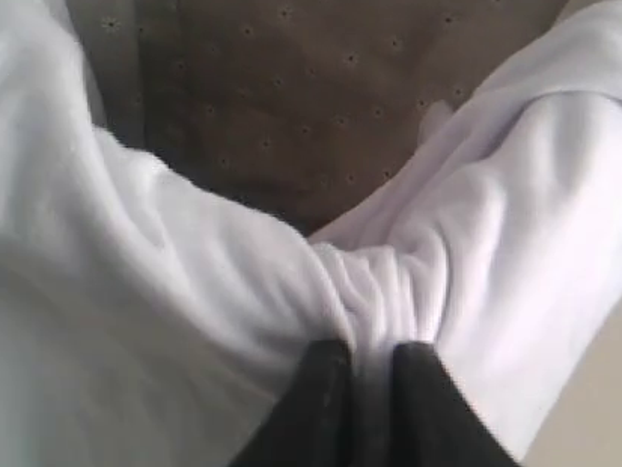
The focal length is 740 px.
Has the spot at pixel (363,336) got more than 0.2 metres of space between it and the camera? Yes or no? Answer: No.
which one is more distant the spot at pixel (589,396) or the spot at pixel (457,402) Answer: The spot at pixel (589,396).
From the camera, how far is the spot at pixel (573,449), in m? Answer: 0.48 metres.
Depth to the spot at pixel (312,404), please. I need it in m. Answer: 0.09 metres.
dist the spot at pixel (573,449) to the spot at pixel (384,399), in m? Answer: 0.42 metres.
